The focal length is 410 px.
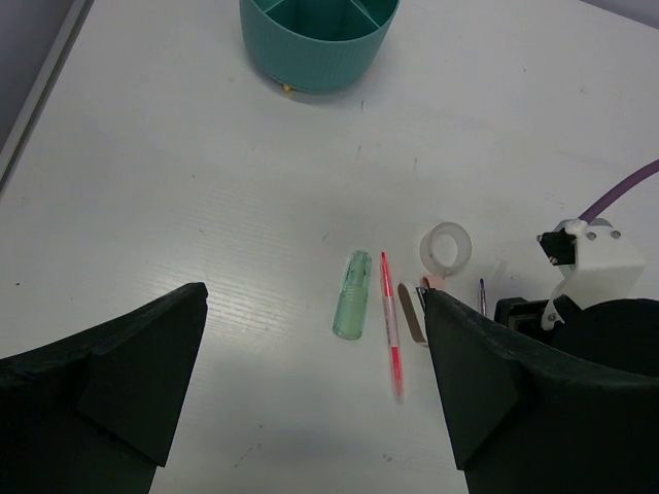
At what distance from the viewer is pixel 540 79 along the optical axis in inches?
19.72

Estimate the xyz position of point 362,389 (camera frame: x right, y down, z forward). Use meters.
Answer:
(0.031, 0.129, 0.375)

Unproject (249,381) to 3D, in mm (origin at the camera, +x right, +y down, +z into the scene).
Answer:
(-71, 116, 358)

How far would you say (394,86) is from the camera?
458mm

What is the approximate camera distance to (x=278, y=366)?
0.366 metres

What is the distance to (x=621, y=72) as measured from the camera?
53.0cm

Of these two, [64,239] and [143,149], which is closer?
[64,239]

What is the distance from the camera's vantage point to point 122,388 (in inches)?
3.58

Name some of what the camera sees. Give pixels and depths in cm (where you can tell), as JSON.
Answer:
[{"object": "teal cup", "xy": [317, 36]}, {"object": "pink pen", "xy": [390, 324], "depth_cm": 38.9}, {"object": "clear ring", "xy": [446, 247]}]

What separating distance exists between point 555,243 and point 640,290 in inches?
10.81

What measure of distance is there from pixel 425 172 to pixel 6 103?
42.4 cm

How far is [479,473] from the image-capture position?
94 mm

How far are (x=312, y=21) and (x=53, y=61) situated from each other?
0.262 meters

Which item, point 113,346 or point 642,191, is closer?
point 113,346

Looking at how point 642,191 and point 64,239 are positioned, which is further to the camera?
point 642,191

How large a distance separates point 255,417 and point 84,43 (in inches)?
15.77

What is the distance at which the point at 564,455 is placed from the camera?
63mm

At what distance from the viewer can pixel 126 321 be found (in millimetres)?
103
